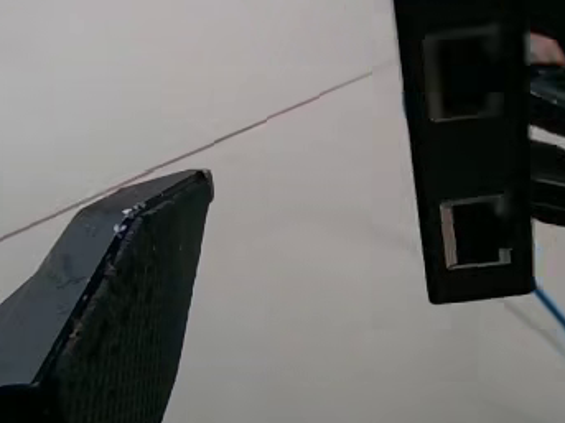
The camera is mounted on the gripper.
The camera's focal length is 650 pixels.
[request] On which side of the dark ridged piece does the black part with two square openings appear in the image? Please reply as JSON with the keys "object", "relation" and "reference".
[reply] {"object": "black part with two square openings", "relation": "to the right of", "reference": "dark ridged piece"}
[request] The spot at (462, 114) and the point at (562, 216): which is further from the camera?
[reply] point at (562, 216)
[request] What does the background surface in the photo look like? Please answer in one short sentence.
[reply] The background is a plain, pale surface crossed by a thin reddish-brown line.
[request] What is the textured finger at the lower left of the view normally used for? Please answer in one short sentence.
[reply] It is normally used for gripping and holding objects.
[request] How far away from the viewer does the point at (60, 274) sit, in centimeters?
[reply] 7.2
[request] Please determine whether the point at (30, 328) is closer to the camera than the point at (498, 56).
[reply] Yes
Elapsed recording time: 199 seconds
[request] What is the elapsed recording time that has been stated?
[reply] 199 seconds
